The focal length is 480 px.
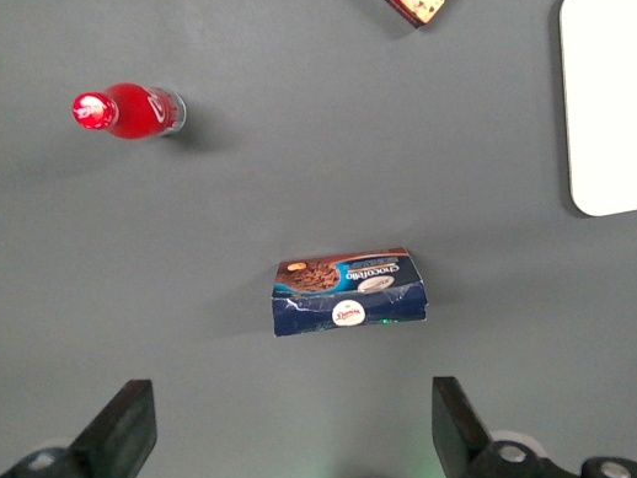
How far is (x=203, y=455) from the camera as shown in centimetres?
66.8

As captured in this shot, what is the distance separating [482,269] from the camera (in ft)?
1.96

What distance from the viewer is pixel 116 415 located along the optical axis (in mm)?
127

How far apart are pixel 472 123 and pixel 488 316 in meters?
0.25

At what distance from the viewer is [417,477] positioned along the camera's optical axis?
680 millimetres

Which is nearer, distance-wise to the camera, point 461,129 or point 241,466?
point 461,129

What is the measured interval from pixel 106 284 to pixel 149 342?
0.302 feet

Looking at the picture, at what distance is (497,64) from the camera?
0.52 metres

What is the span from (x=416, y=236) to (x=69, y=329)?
451 millimetres

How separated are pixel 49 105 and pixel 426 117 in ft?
1.38

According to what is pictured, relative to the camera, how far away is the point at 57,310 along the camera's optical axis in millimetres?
599

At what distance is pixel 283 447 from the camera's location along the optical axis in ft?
2.19

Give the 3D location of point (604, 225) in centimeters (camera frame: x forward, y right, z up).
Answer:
(58.4, 35.5, 1.7)

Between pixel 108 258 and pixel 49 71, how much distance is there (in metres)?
0.22

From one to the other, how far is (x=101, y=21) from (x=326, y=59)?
24.1 centimetres

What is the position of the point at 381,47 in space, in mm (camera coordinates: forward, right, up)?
(516, 70, 211)

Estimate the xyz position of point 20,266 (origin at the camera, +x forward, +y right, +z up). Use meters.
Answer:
(0.581, -0.362, -0.032)

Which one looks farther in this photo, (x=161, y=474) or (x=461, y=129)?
(x=161, y=474)

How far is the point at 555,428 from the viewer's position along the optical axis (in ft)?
2.15

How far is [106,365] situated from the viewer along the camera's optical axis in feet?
2.05
